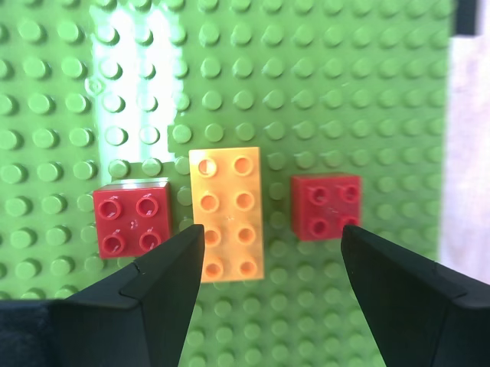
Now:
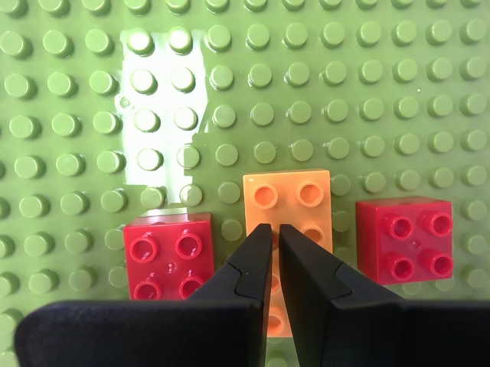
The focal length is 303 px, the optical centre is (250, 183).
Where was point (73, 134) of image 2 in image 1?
[48, 112]
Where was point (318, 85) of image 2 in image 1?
[260, 77]
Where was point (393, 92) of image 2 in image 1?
[322, 86]
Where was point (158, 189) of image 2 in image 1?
[124, 161]
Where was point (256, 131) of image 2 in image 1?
[207, 114]
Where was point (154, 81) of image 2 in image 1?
[119, 68]
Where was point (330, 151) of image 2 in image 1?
[269, 133]
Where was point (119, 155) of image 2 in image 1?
[89, 132]
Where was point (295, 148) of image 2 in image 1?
[240, 130]
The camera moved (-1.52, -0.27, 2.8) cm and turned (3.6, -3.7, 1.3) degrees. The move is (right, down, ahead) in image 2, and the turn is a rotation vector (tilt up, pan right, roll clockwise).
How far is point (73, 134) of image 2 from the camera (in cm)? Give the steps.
Match in image 1: (48, 112)
Lens distortion: small
With the camera's turn undone = (48, 112) rotated by (-3.6, 3.7, -1.3) degrees = (76, 138)
Shift in y = 138 − 134 = 4 px, too small to triangulate
Estimated depth ≈ 12.7 cm
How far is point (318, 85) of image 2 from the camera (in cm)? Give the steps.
Match in image 1: (260, 77)
Lens distortion: small
With the camera's turn undone = (260, 77) rotated by (-3.6, 3.7, -1.3) degrees = (277, 97)
Shift in x = 277 − 318 = -41 px
Pixels from centre = 277 − 250 = 27 px
Depth = (focal length × move right − pixels from centre × move ahead) ÷ shift = (303 × (-1.52) − 27 × 2.8) ÷ (-41) = (-460.56 − 75.6) ÷ (-41) = -536.16 ÷ (-41) = 13.1 cm
